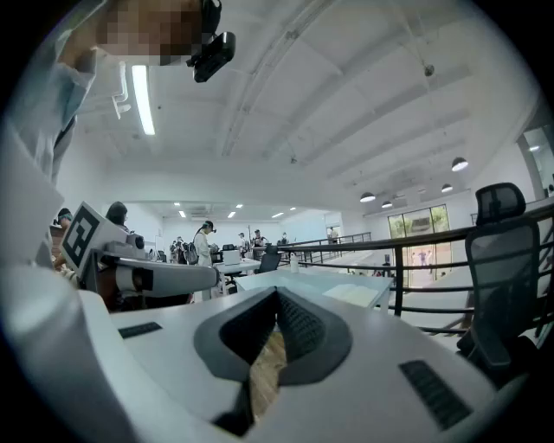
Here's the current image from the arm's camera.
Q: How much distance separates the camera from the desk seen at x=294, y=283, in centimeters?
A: ~101.0 cm
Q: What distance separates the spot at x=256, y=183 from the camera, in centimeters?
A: ~349.1 cm
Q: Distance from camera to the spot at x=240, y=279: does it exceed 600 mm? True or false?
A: true
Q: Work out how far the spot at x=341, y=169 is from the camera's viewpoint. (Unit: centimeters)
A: ~437.7 cm
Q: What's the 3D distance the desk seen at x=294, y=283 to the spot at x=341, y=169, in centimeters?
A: ~470.5 cm
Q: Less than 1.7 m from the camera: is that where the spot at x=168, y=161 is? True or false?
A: false
